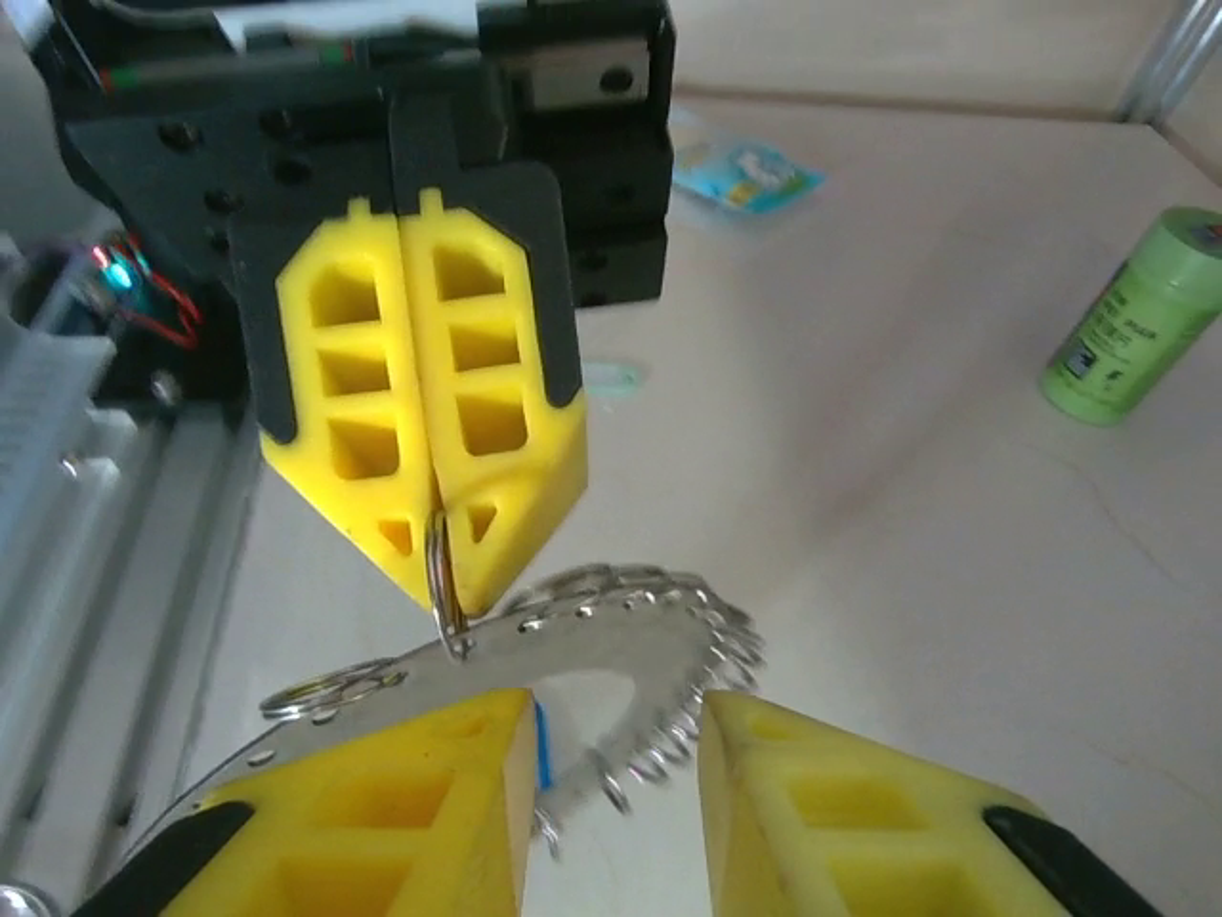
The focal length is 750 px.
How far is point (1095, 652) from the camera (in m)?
0.32
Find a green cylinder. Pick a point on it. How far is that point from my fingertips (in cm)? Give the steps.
Where the fingertips would meet: pixel (618, 726), depth: about 9.4 cm
Green cylinder: pixel (1159, 300), depth: about 35.6 cm
Forward = object depth - fingertip depth = 35.6 - 9.4 = 26.2 cm
Right of the fingertips: about 26.3 cm
Down from the fingertips: about -10.9 cm
Distance = sqrt(forward^2 + right^2 + down^2) = sqrt(26.2^2 + 26.3^2 + (-10.9)^2) = 38.7 cm
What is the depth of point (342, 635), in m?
0.29
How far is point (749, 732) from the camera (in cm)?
7.8
